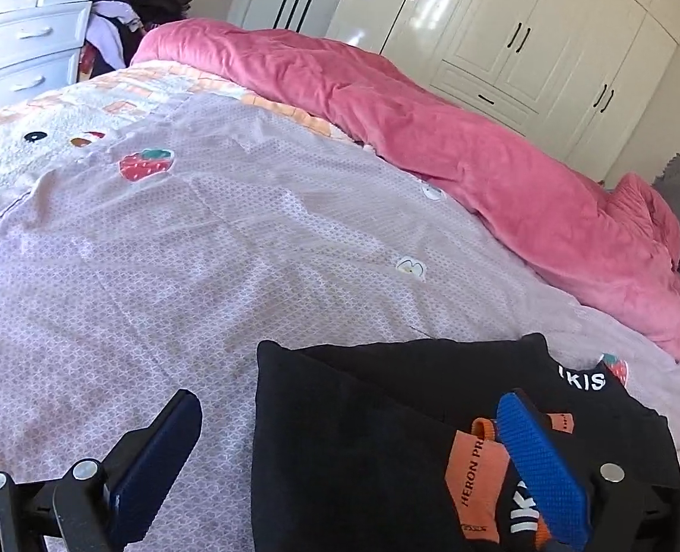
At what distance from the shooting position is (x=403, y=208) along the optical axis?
1.386ft

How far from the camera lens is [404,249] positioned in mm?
367

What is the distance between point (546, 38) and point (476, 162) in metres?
2.320

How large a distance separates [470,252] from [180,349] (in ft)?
1.107

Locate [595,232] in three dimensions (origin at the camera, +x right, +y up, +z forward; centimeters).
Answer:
(38.8, 7.2, 45.6)

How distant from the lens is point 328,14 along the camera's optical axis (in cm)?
246.5

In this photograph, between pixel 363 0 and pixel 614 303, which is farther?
pixel 363 0

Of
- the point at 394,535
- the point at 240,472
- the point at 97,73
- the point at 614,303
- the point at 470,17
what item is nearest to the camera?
the point at 394,535

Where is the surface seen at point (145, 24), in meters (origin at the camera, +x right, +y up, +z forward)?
(-0.934, 1.223, 1.265)

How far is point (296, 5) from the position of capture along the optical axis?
245.7 centimetres

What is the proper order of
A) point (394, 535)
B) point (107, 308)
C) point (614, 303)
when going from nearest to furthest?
1. point (394, 535)
2. point (107, 308)
3. point (614, 303)

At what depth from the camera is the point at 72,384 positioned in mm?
150

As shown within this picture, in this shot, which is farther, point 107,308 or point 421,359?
point 421,359

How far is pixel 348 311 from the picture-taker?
10.62 inches

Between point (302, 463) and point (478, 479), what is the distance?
108 millimetres

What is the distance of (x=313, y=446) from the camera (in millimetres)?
162

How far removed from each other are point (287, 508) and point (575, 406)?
0.945 feet

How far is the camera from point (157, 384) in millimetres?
174

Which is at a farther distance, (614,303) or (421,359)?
(614,303)

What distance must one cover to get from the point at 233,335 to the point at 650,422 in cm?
47.9

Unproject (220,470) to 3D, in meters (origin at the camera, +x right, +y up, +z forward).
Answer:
(-0.060, -0.095, 0.155)

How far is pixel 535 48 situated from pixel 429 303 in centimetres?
259.6

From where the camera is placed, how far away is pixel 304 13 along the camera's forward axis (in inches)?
98.34
